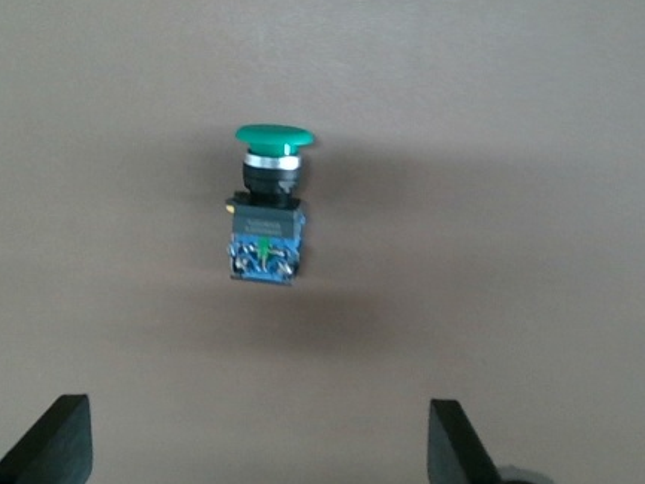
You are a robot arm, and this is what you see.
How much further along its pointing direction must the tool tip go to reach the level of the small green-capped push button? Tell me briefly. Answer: It's 12.1 centimetres.
